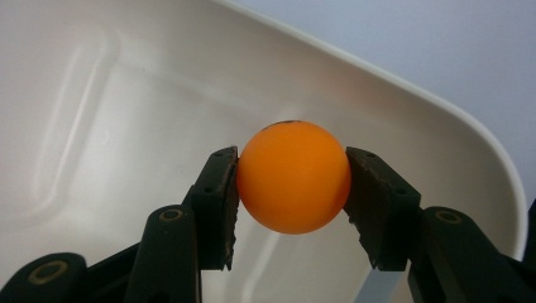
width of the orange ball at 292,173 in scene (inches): 1.4
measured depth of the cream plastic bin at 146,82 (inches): 8.7
